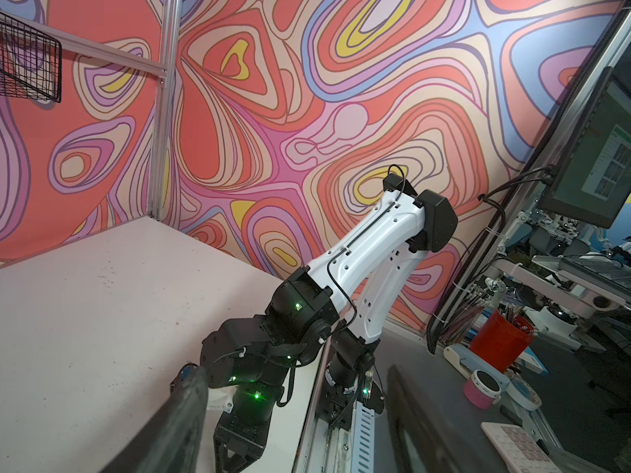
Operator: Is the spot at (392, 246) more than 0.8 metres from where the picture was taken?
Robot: No
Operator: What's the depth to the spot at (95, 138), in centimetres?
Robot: The spot at (95, 138) sits about 66.3 centimetres away.
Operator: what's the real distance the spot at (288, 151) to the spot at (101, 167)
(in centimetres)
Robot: Around 53.6 centimetres, point to point.
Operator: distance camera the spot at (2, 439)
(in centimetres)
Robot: The depth is 32.4 centimetres.
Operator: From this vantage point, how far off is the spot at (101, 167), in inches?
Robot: 27.8 inches, roughly.
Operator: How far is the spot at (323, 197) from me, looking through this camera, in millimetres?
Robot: That's 794 millimetres.
